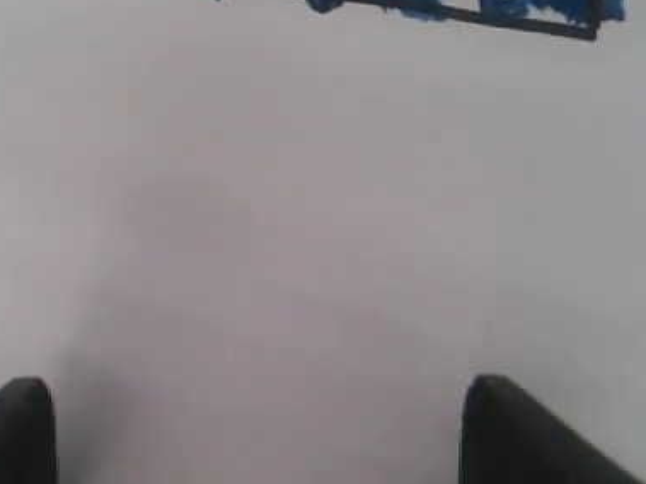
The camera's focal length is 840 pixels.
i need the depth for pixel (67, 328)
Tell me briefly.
The depth at pixel (67, 328) is 13.3 cm.

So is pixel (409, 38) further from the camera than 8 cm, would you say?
yes

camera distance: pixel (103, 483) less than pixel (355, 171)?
yes

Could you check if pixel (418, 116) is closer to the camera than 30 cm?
yes

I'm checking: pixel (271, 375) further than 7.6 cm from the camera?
yes

